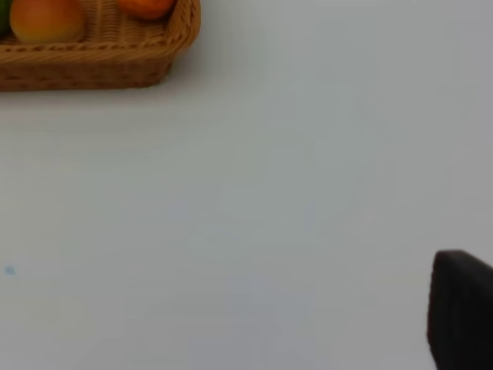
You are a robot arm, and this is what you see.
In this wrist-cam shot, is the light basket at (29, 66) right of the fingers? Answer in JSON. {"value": false}
